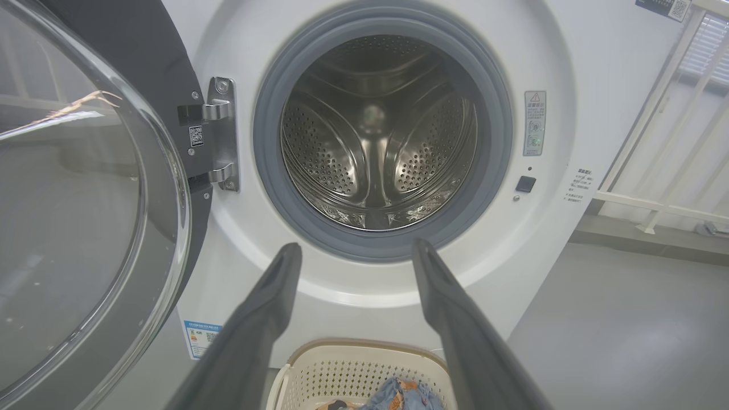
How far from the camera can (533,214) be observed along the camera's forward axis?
38.5 cm

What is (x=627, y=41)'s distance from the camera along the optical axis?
0.28 m

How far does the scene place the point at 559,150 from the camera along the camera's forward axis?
13.39 inches

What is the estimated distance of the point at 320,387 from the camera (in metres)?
0.49

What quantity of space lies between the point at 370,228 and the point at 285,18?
28.8 cm

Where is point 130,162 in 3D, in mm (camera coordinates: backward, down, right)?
(-205, -28, -175)

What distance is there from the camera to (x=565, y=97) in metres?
0.31

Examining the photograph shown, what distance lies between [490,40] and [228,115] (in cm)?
29.4

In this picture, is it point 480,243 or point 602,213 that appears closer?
point 480,243

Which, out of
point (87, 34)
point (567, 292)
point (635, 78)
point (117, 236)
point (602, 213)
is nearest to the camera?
point (87, 34)

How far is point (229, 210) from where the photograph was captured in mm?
374

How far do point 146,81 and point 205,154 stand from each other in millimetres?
98

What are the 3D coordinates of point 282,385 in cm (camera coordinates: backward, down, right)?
(-39.2, 26.5, -11.5)

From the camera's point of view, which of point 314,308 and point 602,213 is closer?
point 314,308

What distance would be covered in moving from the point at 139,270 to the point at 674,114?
5.435 feet

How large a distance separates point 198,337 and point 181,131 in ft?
1.29

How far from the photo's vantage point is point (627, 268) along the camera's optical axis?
1.06 m

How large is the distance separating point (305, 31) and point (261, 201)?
210 mm

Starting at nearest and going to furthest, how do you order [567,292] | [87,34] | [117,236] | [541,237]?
[87,34]
[117,236]
[541,237]
[567,292]

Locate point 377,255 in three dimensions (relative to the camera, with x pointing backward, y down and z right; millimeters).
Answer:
(-423, 86, 20)

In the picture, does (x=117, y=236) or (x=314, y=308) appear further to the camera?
(x=314, y=308)

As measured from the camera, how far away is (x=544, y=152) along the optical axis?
348 millimetres

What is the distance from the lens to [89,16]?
15.9 cm
